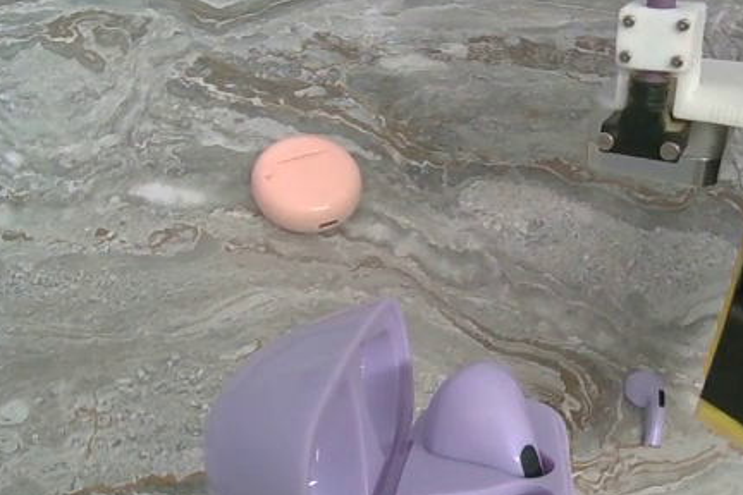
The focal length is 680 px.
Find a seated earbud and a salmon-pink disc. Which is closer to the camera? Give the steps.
Seated earbud: pixel (477, 421), depth ≈ 7.9 cm
Salmon-pink disc: pixel (305, 181), depth ≈ 30.1 cm
Compare the depths: 7.9 < 30.1
Closer to the camera: seated earbud
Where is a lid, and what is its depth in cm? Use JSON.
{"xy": [308, 423], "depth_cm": 6.1}
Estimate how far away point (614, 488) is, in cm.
27.1
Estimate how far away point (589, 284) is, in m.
0.323
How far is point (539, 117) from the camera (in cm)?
38.0
